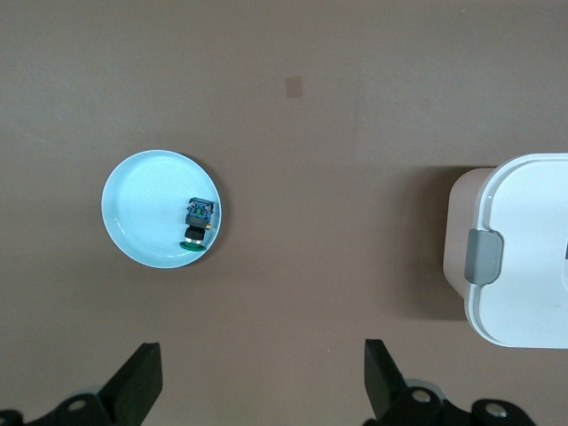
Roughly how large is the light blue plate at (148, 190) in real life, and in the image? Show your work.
Actual size ≈ 18.6 cm
Edge pixels: (101, 209), (221, 209)
Size in pixels = 221 − 101 = 120 px
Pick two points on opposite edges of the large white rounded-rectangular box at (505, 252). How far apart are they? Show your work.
Actual size ≈ 21.7 cm
Edge pixels: (505, 163), (505, 345)
Size in pixels = 345 − 163 = 182 px
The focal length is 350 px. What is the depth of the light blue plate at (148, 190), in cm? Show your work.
Depth = focal length × actual size ÷ size in pixels = 350 × 18.6 ÷ 120 = 54.3 cm
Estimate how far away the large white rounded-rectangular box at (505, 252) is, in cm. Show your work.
Depth = focal length × actual size ÷ size in pixels = 350 × 21.7 ÷ 182 = 41.7 cm
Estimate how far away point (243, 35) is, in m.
0.50
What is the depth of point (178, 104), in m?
0.52
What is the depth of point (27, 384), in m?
0.60
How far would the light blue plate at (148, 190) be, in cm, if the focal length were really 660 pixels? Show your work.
Depth = focal length × actual size ÷ size in pixels = 660 × 18.6 ÷ 120 = 102.3 cm
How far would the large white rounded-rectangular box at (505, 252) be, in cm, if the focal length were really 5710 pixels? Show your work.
Depth = focal length × actual size ÷ size in pixels = 5710 × 21.7 ÷ 182 = 680.8 cm
